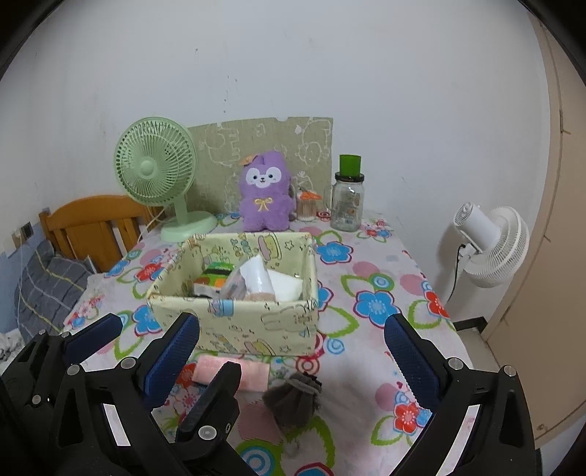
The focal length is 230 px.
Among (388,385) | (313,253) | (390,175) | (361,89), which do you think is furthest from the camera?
(390,175)

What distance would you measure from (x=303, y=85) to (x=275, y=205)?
0.351 meters

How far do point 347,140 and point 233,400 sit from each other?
64.2 centimetres

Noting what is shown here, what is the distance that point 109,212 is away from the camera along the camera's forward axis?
2.141ft

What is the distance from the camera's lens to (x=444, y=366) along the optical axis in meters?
0.061

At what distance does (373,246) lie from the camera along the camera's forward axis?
48.8 centimetres

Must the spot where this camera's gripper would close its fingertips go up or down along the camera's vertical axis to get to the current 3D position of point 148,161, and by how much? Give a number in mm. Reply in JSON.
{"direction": "up", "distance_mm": 226}

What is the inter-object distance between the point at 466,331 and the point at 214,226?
145.3 cm

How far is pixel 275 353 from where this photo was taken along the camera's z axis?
0.824 ft

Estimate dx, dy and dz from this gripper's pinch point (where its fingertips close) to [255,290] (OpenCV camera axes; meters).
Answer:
(-0.046, 0.013, 0.147)

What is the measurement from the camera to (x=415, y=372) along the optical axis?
2.83 inches

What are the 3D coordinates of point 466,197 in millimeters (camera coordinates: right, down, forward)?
(631, -193, 618)

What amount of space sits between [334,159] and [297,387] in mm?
580

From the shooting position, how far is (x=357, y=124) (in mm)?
542

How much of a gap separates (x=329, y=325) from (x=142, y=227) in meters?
0.769

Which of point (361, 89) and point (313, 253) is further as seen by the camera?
point (361, 89)

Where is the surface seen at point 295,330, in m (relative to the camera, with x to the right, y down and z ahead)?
(0.004, 0.084, 0.229)

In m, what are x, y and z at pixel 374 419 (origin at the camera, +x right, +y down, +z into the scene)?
(0.089, 0.181, 0.182)

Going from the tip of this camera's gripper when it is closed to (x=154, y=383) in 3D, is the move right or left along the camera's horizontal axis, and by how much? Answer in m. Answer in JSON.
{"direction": "left", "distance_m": 0.050}

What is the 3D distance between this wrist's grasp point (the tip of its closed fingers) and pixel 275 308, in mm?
86

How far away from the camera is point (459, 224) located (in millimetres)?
536

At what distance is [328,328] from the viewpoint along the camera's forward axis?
300 mm

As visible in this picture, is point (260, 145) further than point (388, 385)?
Yes

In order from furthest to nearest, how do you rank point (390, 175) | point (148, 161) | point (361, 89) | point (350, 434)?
1. point (390, 175)
2. point (361, 89)
3. point (148, 161)
4. point (350, 434)

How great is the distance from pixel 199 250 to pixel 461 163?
81.2 centimetres

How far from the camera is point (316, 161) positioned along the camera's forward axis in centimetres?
60.4

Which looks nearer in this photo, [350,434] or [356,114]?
[350,434]
